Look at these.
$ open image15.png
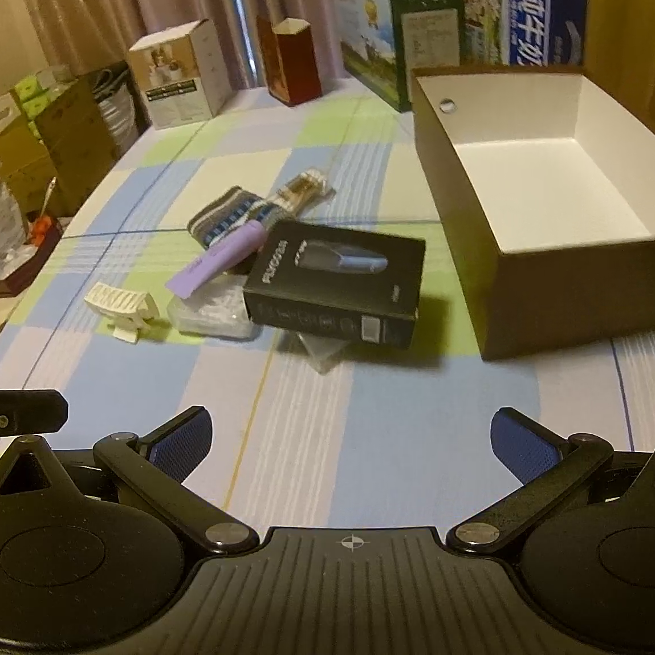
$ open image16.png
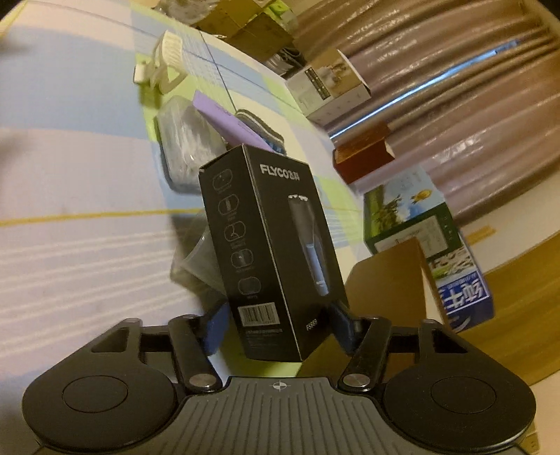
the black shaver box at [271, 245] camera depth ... 13.2 cm.
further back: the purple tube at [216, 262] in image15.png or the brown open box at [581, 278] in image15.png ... The purple tube.
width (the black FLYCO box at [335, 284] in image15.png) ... 8.8 cm.
